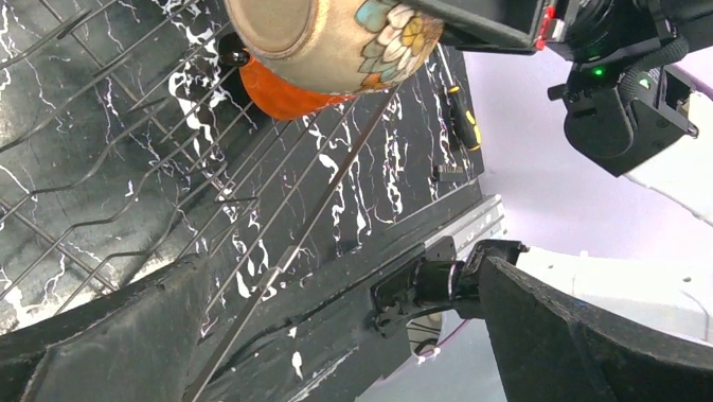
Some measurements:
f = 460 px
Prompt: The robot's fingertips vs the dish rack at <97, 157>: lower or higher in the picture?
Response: lower

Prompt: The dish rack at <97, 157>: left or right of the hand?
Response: left

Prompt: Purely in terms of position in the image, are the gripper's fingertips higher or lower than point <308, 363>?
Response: higher

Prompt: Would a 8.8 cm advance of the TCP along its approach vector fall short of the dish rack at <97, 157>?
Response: yes

